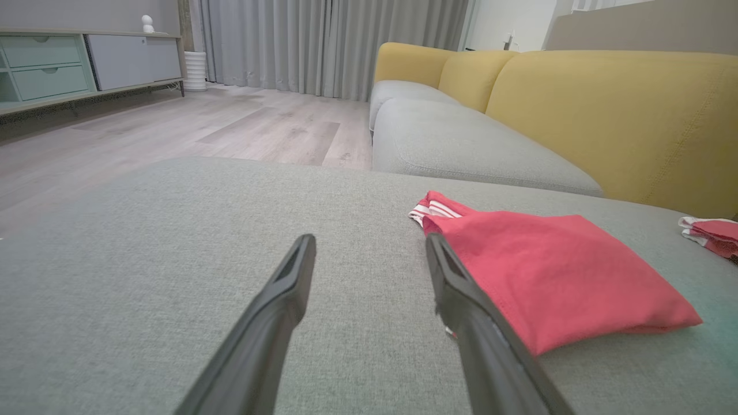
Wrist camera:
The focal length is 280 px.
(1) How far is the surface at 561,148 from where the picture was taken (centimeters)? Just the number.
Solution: 92.5
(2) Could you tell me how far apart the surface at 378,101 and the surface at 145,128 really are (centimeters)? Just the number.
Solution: 142.2
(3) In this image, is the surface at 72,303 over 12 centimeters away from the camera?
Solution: yep
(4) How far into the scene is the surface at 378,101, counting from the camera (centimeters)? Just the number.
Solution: 176.6
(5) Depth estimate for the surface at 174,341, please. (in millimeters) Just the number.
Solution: 172
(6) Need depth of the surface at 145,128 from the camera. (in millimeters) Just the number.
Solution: 1645
